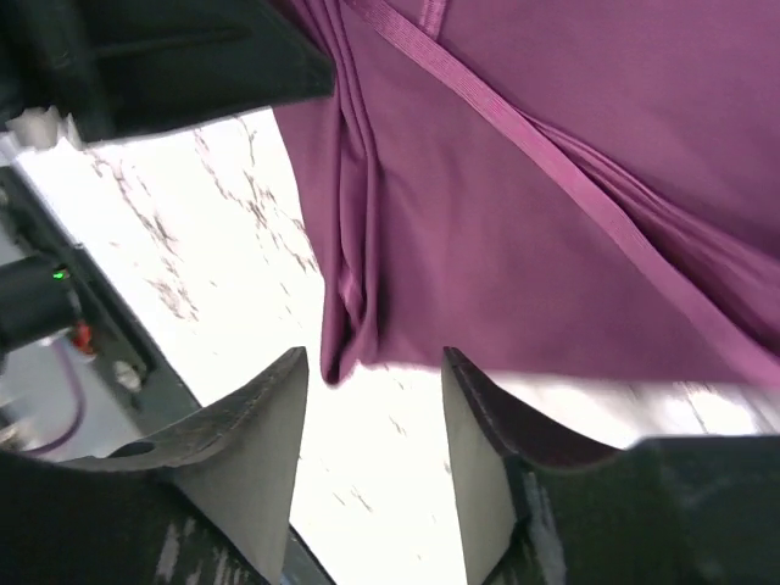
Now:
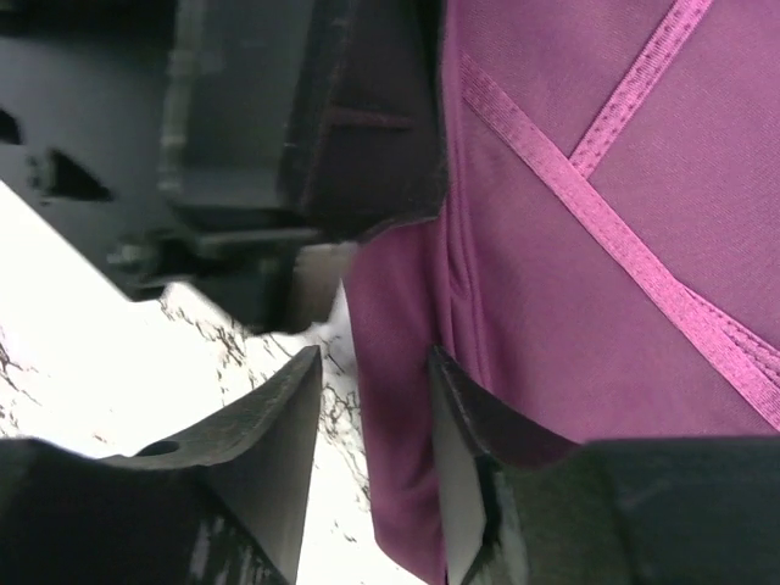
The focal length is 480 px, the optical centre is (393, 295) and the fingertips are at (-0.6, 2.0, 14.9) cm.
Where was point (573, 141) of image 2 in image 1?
[416, 6]
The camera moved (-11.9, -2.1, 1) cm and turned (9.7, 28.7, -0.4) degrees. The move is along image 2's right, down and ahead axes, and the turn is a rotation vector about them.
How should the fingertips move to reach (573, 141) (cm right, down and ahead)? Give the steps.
In image 1: (416, 6)
Lens distortion: small
Corrected for the turn = (416, 6) rotated by (-9.7, -28.7, 0.4) degrees = (170, 85)
Parallax in x = 170 - 573 = -403 px
Pixels from centre = 170 - 393 = -223 px
Depth = (focal length * move right - pixels from centre * move ahead) / parallax = (480 * (-11.9) - (-223) * 1) / (-403) = (-5712 - (-223)) / (-403) = -5489 / (-403) = 13.6 cm
Right of the camera = (x - centre x) * depth / focal length = (573 - 393) * 13.6 / 480 = 5.1 cm
Down from the camera = (y - centre y) * depth / focal length = (141 - 295) * 13.6 / 480 = -4.4 cm
Offset = (right, down, depth) - fingertips = (5.1, -4.4, 13.6) - (-0.6, 2.0, 14.9) = (5.7, -6.4, -1.3) cm
Is that point where the fingertips would close? no
